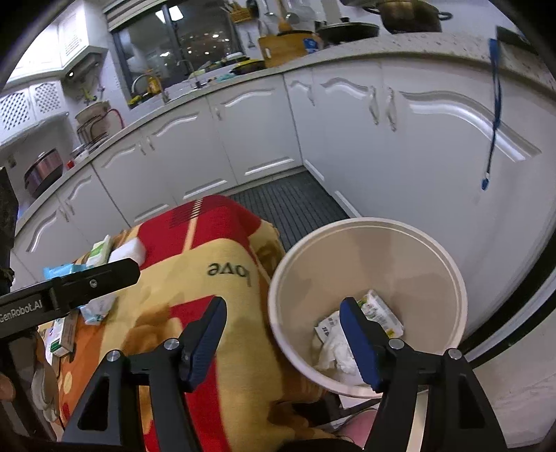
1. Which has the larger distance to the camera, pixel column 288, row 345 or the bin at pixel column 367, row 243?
Probably the bin at pixel column 367, row 243.
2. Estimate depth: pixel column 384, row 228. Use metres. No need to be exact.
0.32 metres or so.
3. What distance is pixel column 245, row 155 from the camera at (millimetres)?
It's roughly 1280 millimetres from the lens.
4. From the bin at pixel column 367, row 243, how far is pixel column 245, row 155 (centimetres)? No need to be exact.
The distance is about 116 centimetres.
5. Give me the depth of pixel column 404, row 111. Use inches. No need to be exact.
It's roughly 13 inches from the lens.
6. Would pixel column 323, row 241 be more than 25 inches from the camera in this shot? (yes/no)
No.
